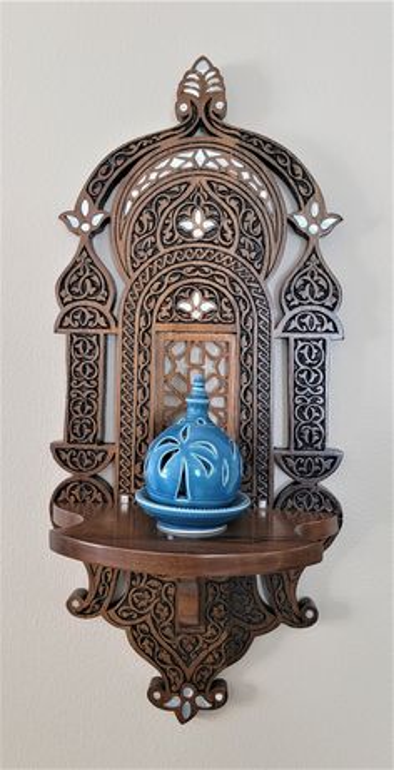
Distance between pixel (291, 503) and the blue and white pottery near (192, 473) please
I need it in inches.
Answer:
7.0 inches
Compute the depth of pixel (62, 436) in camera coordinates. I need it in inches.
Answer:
34.6 inches
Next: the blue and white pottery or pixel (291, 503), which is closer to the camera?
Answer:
the blue and white pottery
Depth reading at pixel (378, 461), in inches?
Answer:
34.0 inches
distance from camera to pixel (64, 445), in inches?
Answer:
33.5 inches
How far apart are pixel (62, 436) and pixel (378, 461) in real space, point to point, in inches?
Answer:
14.1 inches
